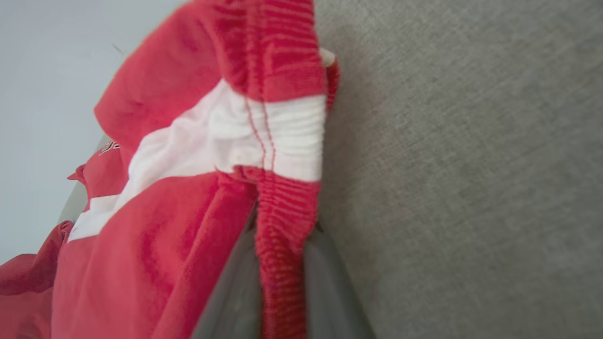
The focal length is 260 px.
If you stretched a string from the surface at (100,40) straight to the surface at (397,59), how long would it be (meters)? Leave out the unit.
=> 0.447
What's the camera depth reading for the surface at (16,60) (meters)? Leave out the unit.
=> 0.339
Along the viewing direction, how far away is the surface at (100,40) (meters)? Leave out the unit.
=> 0.356
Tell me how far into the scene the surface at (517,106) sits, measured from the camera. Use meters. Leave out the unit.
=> 0.064
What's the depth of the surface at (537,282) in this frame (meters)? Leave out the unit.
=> 0.057
